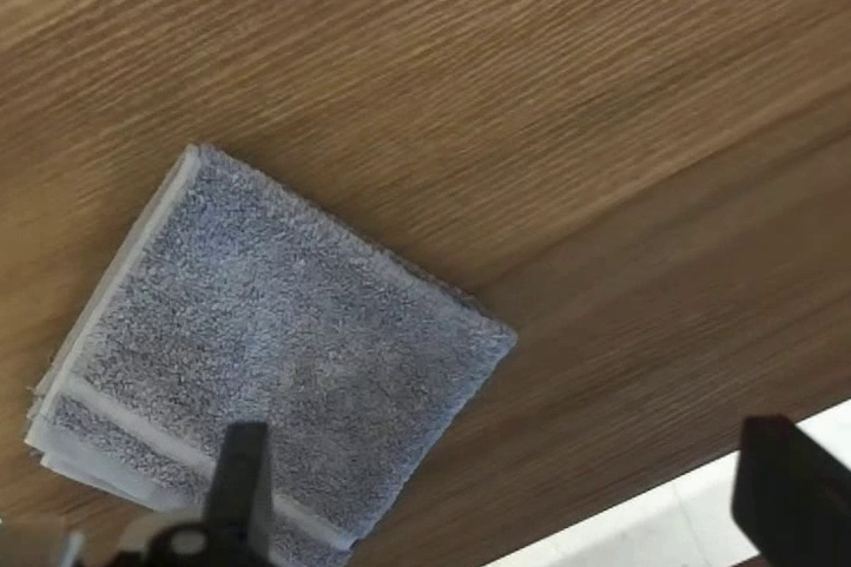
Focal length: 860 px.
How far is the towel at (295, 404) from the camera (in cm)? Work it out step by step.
Real size ≈ 16.0 cm
Edge pixels: (99, 286), (409, 473)
Apparent size = √((409 - 99)² + (473 - 286)²) = 362 px
Distance from the camera = focal length · real size / apparent size = 860 · 16.0 / 362 = 38.0 cm
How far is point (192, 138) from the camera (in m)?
0.358
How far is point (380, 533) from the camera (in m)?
0.454
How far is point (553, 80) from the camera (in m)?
0.360
